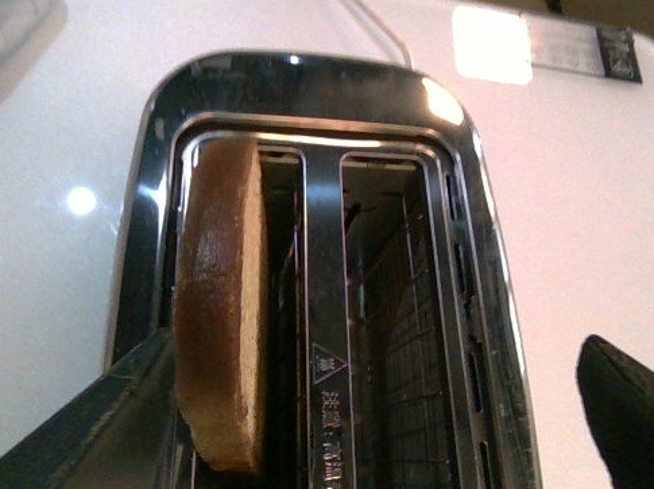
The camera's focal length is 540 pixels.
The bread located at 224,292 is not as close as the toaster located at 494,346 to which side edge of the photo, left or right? right
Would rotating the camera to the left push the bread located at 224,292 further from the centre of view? no
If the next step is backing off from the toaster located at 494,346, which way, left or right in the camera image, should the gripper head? left
